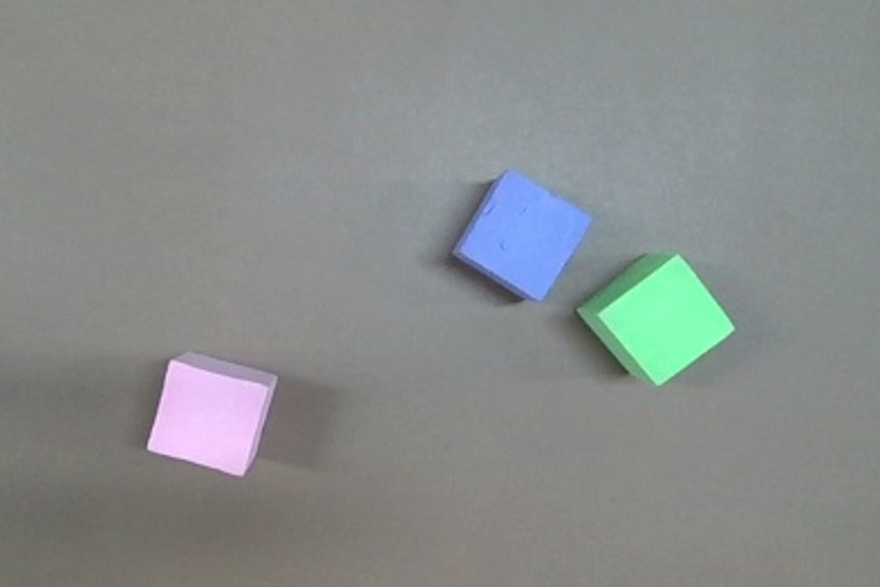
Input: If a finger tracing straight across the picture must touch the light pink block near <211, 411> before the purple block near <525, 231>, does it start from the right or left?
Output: left
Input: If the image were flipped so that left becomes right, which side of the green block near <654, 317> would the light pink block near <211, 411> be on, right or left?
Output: right
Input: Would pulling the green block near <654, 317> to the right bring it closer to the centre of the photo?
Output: no
